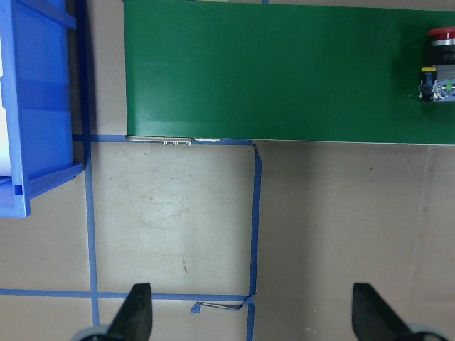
The vertical component of the white foam @ (3, 165)'s offset from the gripper axis, in the wrist image, is 3.5 cm up.
In the gripper's forward direction, the gap from the tips to the white foam @ (3, 165) measures 27.8 cm.
From the hand's current position, the white foam @ (3, 165) is to the left.
